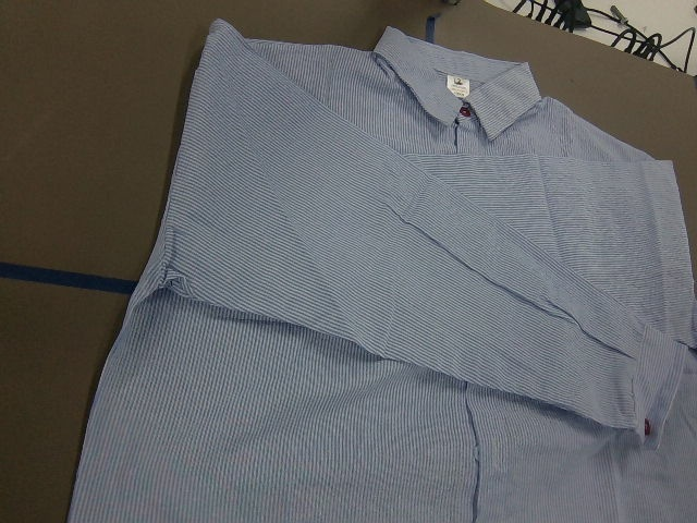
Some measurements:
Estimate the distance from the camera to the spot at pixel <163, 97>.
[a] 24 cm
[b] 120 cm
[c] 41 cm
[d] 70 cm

[c] 41 cm

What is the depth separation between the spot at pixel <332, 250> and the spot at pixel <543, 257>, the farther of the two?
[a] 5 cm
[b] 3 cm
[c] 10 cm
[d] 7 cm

[d] 7 cm

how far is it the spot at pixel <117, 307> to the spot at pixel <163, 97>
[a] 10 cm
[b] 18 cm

[b] 18 cm

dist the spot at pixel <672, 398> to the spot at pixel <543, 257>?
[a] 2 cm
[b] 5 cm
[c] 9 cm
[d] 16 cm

[d] 16 cm

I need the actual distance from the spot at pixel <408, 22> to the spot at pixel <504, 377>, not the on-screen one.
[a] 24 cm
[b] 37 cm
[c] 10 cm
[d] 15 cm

[b] 37 cm

